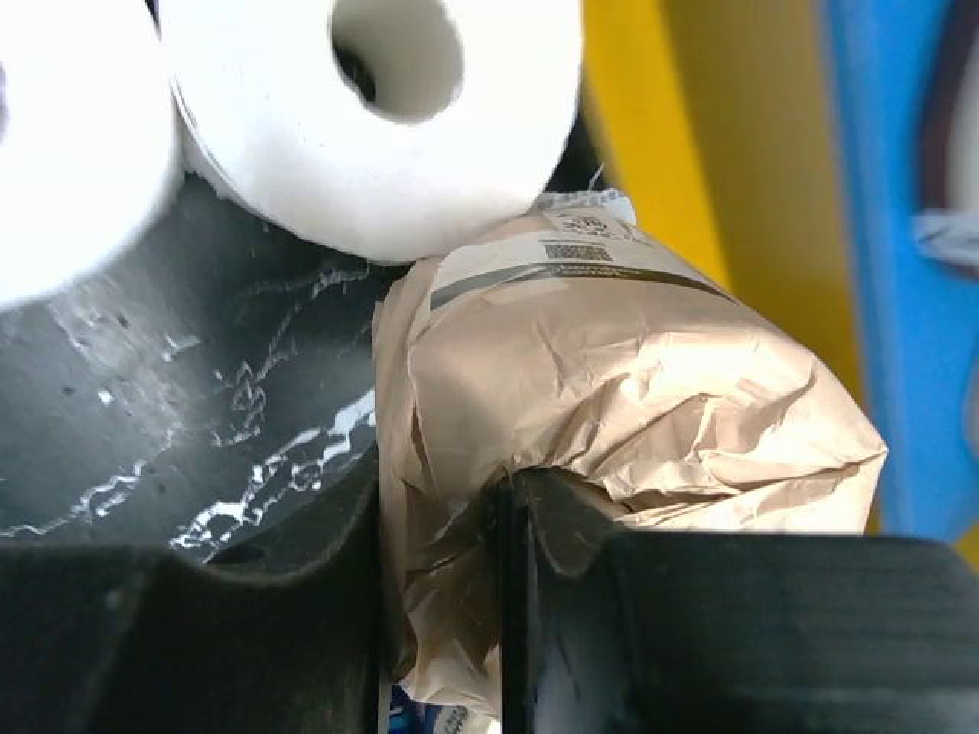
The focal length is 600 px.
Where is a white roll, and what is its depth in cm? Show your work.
Position in the image: (392, 179)
Opposite edges: (191, 130), (568, 130)
Size in the image = 568 - 191 = 377 px
Actual size ≈ 10.2 cm
Distance = focal length * actual size / size in the image = 600 * 10.2 / 377 = 16.2 cm
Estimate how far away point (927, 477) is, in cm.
25.5
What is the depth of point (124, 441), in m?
0.249
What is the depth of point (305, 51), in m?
0.144
